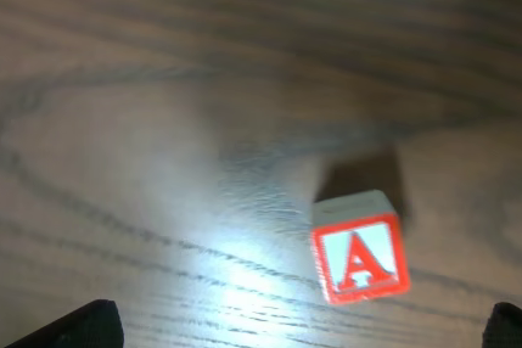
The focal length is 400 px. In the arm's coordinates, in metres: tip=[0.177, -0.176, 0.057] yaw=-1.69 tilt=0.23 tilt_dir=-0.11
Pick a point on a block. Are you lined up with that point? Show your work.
Block: at (357, 226)
Going straight down, the gripper lands at: (297, 226)
Offset right in the picture ≈ 0.020 m
Offset up in the picture ≈ 0.011 m
Picture right, in the arm's axes = (cos(yaw), sin(yaw)) = (cos(-1.69), sin(-1.69)) = (-0.119, -0.993)
Picture up, in the arm's axes = (-sin(yaw), cos(yaw)) = (0.993, -0.119)
Move = offset right * picture right + offset up * picture up = 0.020 * (-0.119, -0.993) + 0.011 * (0.993, -0.119) = (0.009, -0.021) m
Goal = tip + move = (0.177, -0.176) + (0.009, -0.021) = (0.186, -0.197) m
Distance to move = sqrt(0.009^2 + (-0.021)^2) = 0.023 m
Lined up (within 0.02 m)? 0.023 >= 0.02, so no
